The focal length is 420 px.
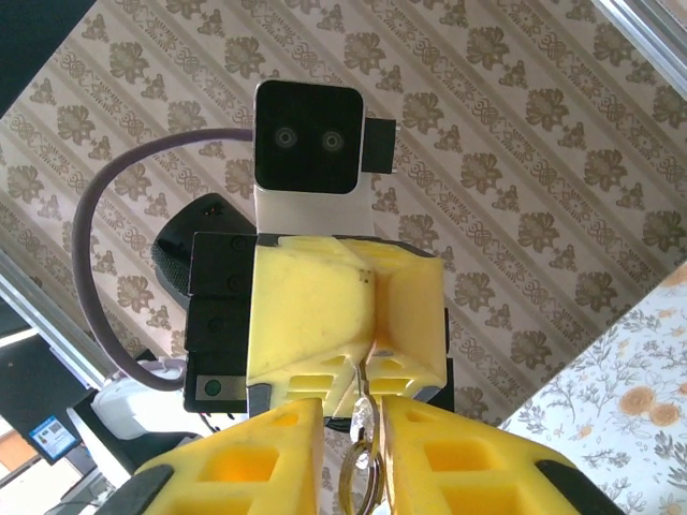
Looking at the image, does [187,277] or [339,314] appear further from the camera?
[187,277]

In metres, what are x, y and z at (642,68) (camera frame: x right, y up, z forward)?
(0.461, 0.295, 0.645)

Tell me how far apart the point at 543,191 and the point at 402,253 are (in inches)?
25.29

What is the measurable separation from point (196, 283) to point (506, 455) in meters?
0.12

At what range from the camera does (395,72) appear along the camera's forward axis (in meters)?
0.67

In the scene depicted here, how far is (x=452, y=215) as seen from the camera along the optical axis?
685 millimetres

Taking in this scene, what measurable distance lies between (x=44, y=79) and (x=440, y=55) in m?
0.68

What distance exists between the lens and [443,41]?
0.66 metres

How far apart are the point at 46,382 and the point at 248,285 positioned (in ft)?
3.41

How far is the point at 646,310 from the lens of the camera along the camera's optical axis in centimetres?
57.1

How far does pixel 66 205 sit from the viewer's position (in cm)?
73.2

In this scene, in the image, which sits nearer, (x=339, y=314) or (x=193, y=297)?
(x=339, y=314)

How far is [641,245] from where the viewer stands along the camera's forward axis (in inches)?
26.38

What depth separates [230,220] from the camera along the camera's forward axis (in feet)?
0.77

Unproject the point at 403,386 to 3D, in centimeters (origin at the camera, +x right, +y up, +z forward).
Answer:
(1.3, -3.1, 9.9)

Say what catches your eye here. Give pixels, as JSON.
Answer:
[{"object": "thin silvery key", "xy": [363, 399]}]

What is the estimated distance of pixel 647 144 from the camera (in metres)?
0.66

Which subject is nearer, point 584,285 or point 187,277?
point 187,277
